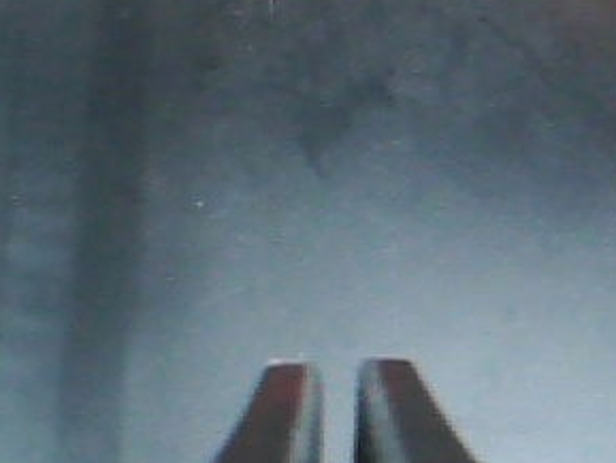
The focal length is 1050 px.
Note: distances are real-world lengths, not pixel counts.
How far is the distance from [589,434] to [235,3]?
283 mm

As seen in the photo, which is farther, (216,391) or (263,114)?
(263,114)

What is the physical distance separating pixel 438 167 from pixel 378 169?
0.030 m

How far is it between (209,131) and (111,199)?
6.0cm

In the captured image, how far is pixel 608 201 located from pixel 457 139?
80 millimetres

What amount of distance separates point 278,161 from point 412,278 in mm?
90

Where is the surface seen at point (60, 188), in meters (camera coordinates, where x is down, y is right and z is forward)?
(-0.021, -0.123, 0.530)

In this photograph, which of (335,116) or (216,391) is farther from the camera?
(335,116)

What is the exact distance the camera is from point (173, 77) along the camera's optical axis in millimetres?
550

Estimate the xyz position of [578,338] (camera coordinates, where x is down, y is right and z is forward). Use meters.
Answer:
(0.050, 0.126, 0.495)

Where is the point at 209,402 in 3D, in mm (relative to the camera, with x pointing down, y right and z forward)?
(78, -45, 491)

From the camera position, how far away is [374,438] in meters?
0.098

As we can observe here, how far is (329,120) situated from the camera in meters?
0.538

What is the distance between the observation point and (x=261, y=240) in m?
0.517

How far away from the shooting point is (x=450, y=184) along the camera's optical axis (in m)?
0.524

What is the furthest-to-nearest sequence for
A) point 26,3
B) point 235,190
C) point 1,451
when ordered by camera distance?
1. point 26,3
2. point 235,190
3. point 1,451

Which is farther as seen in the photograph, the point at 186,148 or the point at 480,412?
the point at 186,148

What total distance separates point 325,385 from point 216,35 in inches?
7.67

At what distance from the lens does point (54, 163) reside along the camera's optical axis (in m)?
0.535

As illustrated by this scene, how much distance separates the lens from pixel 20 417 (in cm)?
49.1

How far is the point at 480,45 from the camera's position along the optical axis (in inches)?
21.63

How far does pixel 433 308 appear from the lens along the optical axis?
0.503m

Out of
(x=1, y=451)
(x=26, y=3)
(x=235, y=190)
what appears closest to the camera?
(x=1, y=451)
